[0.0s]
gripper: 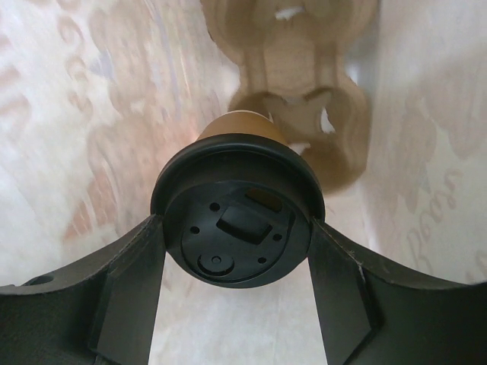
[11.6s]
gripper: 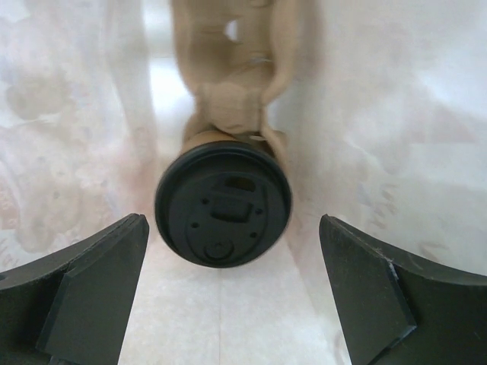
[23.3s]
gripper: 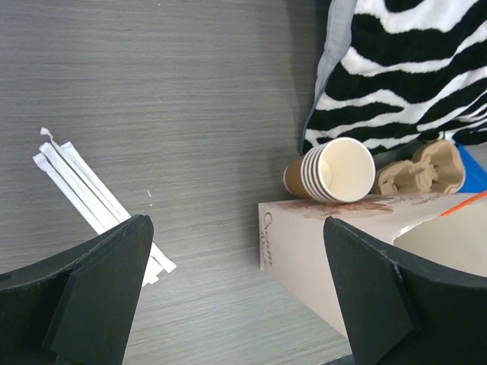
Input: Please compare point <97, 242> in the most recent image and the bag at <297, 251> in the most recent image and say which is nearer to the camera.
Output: In the depth comparison of point <97, 242> in the most recent image and the bag at <297, 251> in the most recent image, the closer one is point <97, 242> in the most recent image.
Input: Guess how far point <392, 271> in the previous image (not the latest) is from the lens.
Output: Along the camera's viewing axis, point <392, 271> in the previous image (not the latest) is 8.4 centimeters out.
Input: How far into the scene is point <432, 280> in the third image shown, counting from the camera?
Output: Looking through the camera, point <432, 280> in the third image shown is about 6.8 centimeters away.
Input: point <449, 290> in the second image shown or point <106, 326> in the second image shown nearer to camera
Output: Looking at point <449, 290> in the second image shown and point <106, 326> in the second image shown, what sits nearer the lens is point <449, 290> in the second image shown.
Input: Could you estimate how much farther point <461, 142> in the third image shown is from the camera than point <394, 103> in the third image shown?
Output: The range offset of point <461, 142> in the third image shown beyond point <394, 103> in the third image shown is 19.3 centimeters.
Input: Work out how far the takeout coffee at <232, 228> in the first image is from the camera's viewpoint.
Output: The depth of the takeout coffee at <232, 228> in the first image is 13.9 centimeters.
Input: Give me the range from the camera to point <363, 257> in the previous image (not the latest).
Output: From the lens, point <363, 257> in the previous image (not the latest) is about 10.3 centimeters away.
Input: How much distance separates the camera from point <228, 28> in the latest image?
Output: Point <228, 28> in the latest image lies at roughly 51.9 centimeters from the camera.
